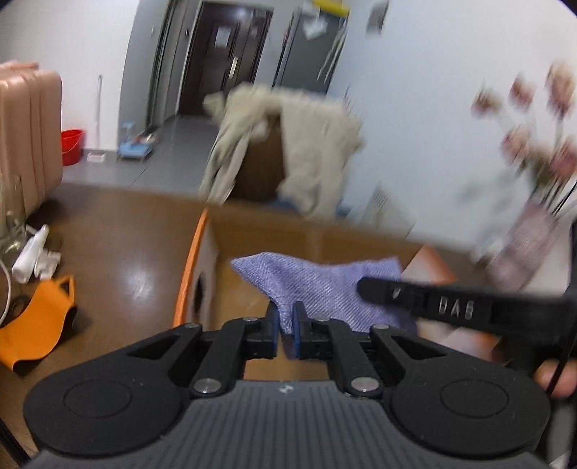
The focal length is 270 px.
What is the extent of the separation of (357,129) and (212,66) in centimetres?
379.7

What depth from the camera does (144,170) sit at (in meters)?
2.098

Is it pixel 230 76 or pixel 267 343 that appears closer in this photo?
pixel 267 343

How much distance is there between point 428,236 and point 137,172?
2.225m

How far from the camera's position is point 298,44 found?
7.116 feet

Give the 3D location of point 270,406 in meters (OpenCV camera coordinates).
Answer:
(-0.004, 0.037, 0.051)

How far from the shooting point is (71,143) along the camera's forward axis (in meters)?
1.788

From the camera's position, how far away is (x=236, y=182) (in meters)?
0.948

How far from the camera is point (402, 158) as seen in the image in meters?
1.216

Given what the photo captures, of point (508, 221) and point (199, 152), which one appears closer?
point (508, 221)

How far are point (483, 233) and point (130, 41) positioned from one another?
2784 mm

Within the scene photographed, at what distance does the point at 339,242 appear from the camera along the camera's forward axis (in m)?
0.368

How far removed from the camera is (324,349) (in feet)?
0.300

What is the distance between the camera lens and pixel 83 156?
2.024m

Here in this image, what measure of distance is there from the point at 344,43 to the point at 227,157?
2.230 metres

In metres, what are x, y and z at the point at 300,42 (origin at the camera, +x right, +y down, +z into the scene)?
(0.128, -1.976, 2.152)

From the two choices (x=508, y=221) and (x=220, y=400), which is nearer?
(x=220, y=400)

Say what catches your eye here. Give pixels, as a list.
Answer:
- purple cloth (324, 285)
- open cardboard box (252, 288)
